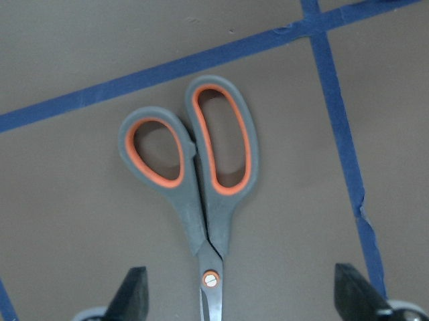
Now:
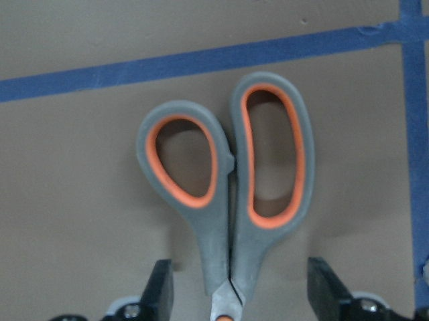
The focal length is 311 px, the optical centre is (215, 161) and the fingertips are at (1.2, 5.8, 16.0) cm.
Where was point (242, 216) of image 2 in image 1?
[209, 188]
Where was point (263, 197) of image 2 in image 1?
[223, 172]
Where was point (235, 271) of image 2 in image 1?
[210, 232]
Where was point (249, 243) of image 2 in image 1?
[217, 208]
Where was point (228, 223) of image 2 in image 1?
[199, 195]
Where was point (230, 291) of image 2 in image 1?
[210, 249]
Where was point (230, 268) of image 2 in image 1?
[207, 231]
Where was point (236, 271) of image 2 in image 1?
[212, 232]
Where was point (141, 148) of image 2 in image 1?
[122, 148]
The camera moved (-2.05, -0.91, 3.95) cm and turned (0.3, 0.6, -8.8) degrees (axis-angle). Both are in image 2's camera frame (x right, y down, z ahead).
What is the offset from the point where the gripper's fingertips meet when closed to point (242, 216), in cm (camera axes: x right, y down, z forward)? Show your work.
In image 1: (209, 188)
Lens distortion: small
Corrected for the turn = (209, 188) rotated by (-0.3, -0.6, 8.8) degrees = (202, 188)
Disparity in x = 202 - 242 = -40 px
Pixels from centre = 202 - 215 = -13 px
Depth = (focal length × move right - pixels from centre × move ahead) / disparity = (311 × (-2.05) - (-13) × 3.95) / (-40) = (-637.55 - (-51.35)) / (-40) = -586.2 / (-40) = 14.7 cm
Right of the camera = (x - centre x) × depth / focal length = (242 - 215) × 14.7 / 311 = 1.3 cm
Down from the camera = (y - centre y) × depth / focal length = (216 - 161) × 14.7 / 311 = 2.6 cm
Offset = (right, down, depth) - fingertips = (1.3, 2.6, 14.7) - (1.2, 5.8, 16.0) = (0.1, -3.2, -1.3) cm
Between the fingers? no
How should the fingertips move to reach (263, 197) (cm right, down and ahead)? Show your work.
In image 1: (223, 172)
Lens distortion: small
Corrected for the turn = (223, 172) rotated by (-0.3, -0.6, 8.8) degrees = (218, 174)
Disparity in x = 218 - 263 = -45 px
Pixels from centre = 218 - 215 = 3 px
Depth = (focal length × move right - pixels from centre × move ahead) / disparity = (311 × (-2.05) - 3 × 3.95) / (-45) = (-637.55 - 11.85) / (-45) = -649.4 / (-45) = 14.4 cm
Right of the camera = (x - centre x) × depth / focal length = (263 - 215) × 14.4 / 311 = 2.2 cm
Down from the camera = (y - centre y) × depth / focal length = (197 - 161) × 14.4 / 311 = 1.7 cm
Offset = (right, down, depth) - fingertips = (2.2, 1.7, 14.4) - (1.2, 5.8, 16.0) = (1.0, -4.1, -1.6) cm
Between the fingers? no
